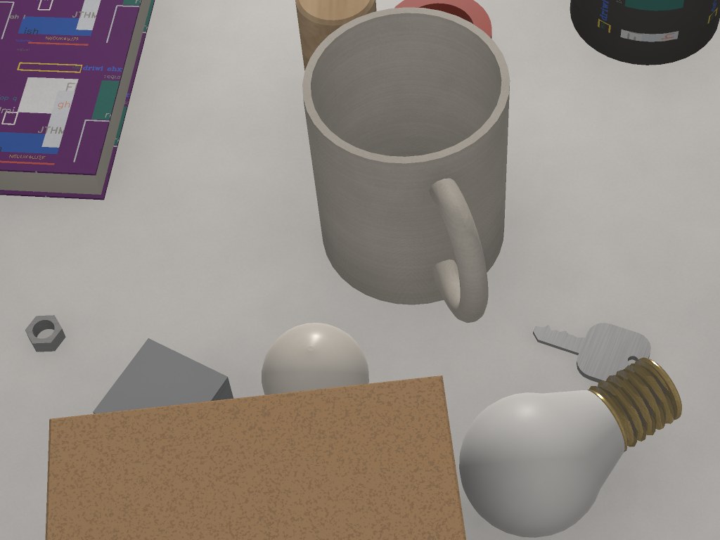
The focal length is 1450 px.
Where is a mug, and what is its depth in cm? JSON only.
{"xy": [406, 111], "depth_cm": 58.8}
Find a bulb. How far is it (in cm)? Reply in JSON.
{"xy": [560, 448], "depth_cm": 48.3}
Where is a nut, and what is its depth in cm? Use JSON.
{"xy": [41, 326], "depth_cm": 57.7}
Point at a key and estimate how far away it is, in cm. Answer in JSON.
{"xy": [598, 348], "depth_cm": 55.6}
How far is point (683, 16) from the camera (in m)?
0.617
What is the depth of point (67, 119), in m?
0.618
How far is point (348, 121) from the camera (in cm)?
57.8
